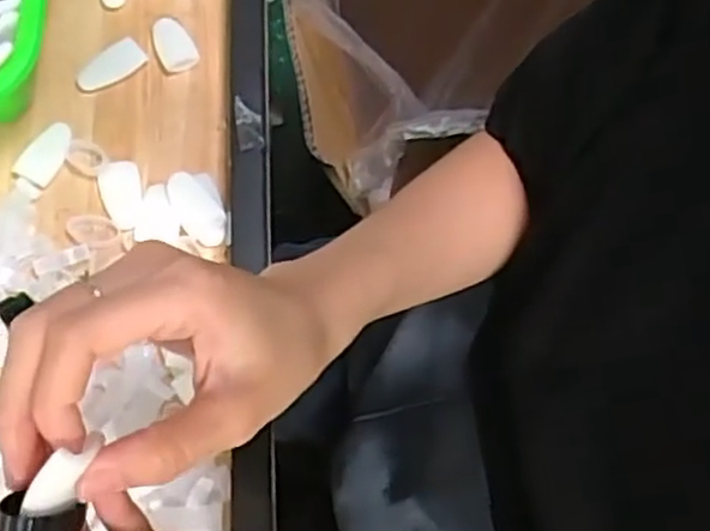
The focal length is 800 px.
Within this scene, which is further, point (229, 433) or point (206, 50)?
point (206, 50)

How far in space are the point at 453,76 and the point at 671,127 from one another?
22.86 inches

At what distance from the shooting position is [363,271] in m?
0.343

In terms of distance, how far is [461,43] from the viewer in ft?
2.742

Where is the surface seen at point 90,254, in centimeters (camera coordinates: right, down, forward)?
(-15.5, -0.6, 45.6)

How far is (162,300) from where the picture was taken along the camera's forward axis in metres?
0.246

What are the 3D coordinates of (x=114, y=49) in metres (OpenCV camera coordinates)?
(-0.157, -0.141, 0.508)

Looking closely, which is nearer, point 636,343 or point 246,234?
point 636,343

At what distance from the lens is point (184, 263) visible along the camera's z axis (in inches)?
10.19

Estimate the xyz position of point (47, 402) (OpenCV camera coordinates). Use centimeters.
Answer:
(-9.2, 4.1, 23.3)

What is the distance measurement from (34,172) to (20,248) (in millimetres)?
56

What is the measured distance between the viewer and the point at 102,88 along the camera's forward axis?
1.664 feet

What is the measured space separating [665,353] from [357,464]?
0.850 ft

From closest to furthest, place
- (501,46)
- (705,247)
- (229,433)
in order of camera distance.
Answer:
(229,433) → (705,247) → (501,46)

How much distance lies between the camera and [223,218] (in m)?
0.461

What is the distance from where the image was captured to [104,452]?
24.2 cm

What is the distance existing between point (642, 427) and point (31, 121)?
393 mm

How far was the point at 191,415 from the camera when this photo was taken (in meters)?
0.257

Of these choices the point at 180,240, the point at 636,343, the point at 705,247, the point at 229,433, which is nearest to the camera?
the point at 229,433

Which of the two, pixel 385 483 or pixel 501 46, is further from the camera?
pixel 501 46

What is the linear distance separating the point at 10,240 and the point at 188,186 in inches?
4.26

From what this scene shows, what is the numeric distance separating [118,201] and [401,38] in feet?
1.456

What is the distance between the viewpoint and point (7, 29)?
438 millimetres
